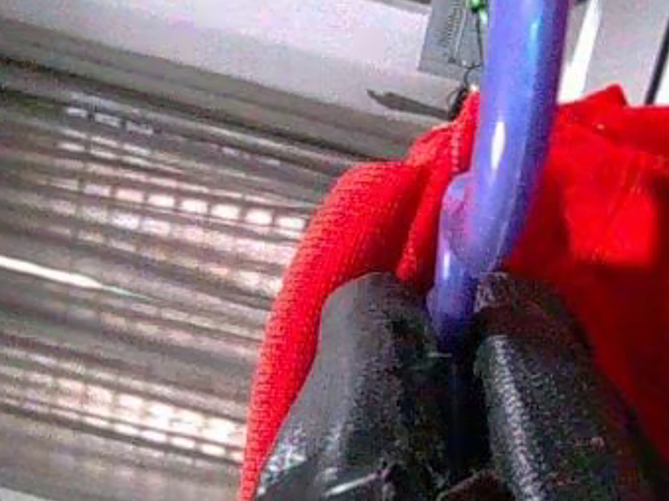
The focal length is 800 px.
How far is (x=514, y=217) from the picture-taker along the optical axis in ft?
0.207

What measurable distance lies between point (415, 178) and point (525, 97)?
4.5 cm

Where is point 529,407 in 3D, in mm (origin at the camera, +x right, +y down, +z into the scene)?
(16, 13, 66)

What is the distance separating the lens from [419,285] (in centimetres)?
10.0

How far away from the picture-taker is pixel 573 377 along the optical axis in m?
0.068

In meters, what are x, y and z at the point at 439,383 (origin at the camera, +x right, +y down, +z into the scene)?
(0.010, 0.012, 0.073)

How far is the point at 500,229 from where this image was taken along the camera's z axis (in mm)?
64

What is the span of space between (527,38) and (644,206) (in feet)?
0.219

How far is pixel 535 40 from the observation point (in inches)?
2.29

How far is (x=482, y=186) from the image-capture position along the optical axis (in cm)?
6.3

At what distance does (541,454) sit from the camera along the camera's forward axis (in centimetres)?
6.2

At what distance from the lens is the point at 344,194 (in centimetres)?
10.8

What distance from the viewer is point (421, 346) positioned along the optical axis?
0.248 feet

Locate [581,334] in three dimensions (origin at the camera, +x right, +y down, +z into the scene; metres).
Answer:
(0.024, 0.008, 0.077)
